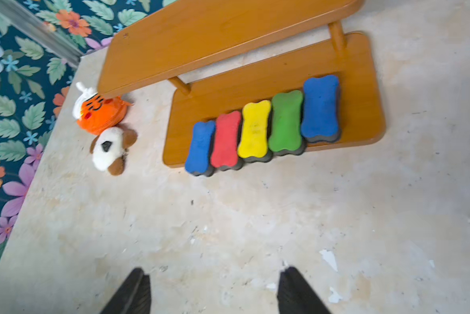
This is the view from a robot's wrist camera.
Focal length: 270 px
From the jaws, how far left or right is the blue eraser at (319, 129)? [metres]
0.116 to the right
How much reach is still needed along the approach axis to get level with the blue eraser at (319, 129)? [metres] Digits only.
0.186
